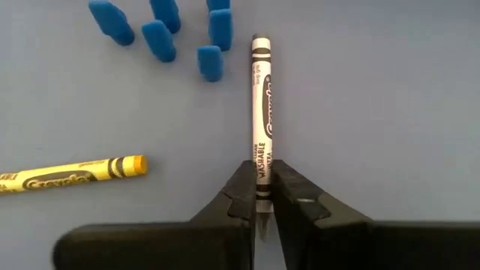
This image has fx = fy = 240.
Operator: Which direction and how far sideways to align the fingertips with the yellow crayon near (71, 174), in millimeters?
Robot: 80 mm to the left.
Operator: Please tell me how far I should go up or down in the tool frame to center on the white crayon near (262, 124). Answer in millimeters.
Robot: 23 mm up.
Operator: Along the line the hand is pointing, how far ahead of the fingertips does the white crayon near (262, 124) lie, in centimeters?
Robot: 0.6 cm.
